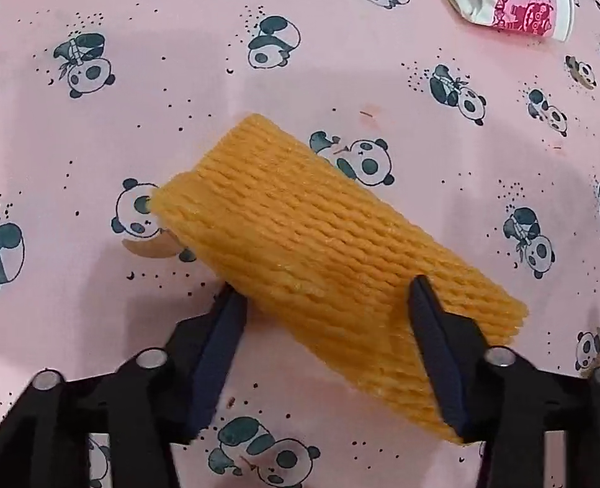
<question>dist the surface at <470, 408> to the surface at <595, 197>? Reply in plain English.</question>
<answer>Best guess: 190 millimeters.</answer>
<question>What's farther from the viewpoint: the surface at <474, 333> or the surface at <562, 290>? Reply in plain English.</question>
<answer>Probably the surface at <562, 290>.</answer>
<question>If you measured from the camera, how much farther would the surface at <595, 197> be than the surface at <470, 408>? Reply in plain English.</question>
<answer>111 millimeters, approximately.</answer>
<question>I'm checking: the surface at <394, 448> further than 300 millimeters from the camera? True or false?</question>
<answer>False</answer>
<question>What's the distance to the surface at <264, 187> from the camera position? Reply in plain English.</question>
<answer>I'd say 117 millimeters.</answer>
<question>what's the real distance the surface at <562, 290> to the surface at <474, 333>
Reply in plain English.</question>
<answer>~112 millimeters</answer>
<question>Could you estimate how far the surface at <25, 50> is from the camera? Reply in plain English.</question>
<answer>125 millimeters from the camera.</answer>
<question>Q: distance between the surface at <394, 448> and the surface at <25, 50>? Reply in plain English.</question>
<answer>Close to 228 millimeters.</answer>
